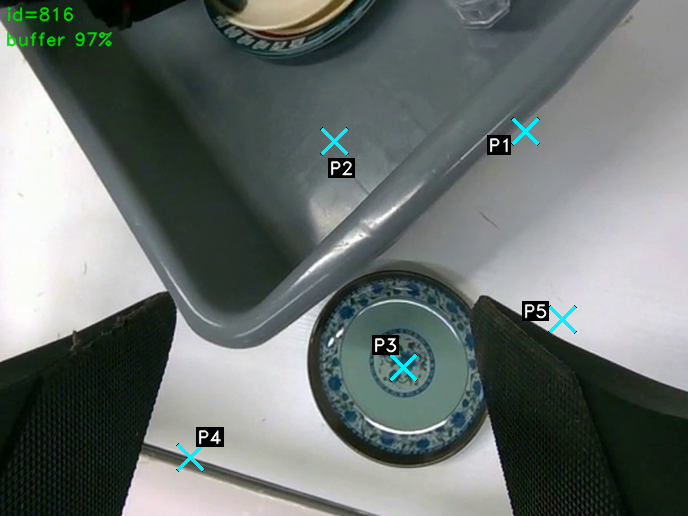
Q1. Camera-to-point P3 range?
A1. 40.7 centimetres

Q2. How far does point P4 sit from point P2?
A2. 32.7 centimetres

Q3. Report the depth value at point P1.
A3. 38.0 centimetres

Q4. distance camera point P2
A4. 43.8 centimetres

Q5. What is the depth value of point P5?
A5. 36.6 centimetres

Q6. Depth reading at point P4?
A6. 49.2 centimetres

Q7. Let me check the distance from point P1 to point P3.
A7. 20.5 centimetres

